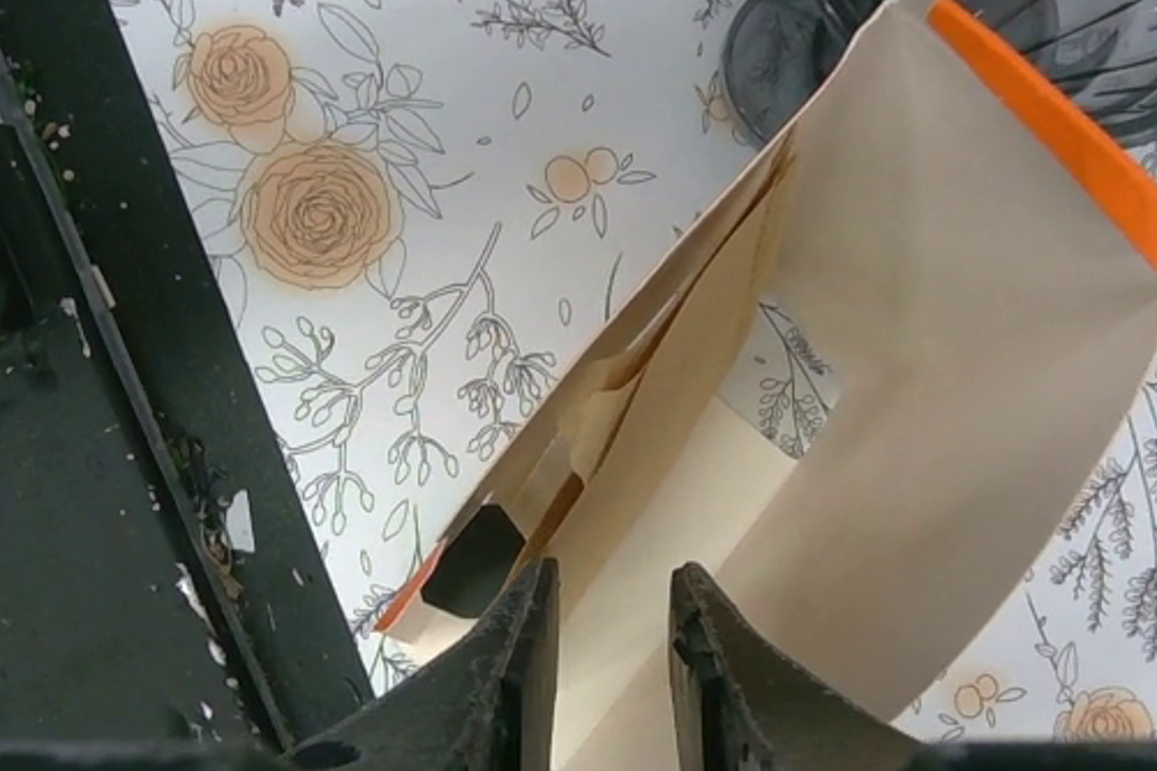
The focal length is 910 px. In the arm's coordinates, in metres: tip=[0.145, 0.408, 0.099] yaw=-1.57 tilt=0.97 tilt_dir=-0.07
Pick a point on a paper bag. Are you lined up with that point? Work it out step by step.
Paper bag: pixel (968, 250)
Where the gripper would land if lowered vertically: (581, 573)
Gap right in the image ≈ 0.048 m
Gap up in the image ≈ 0.047 m
Image right, in the arm's axes = (cos(yaw), sin(yaw)) = (cos(-1.57), sin(-1.57)) = (0.001, -1.000)
Image up, in the arm's axes = (-sin(yaw), cos(yaw)) = (1.000, 0.001)
Move = gap right · image right + gap up · image up = 0.048 · (0.001, -1.000) + 0.047 · (1.000, 0.001) = (0.047, -0.048) m
Target = tip + move = (0.145, 0.408) + (0.047, -0.048) = (0.192, 0.360) m
Length of the move = √(0.047² + (-0.048)²) = 0.067 m
Lined up (within 0.02 m)? 0.067 ≥ 0.02, so no
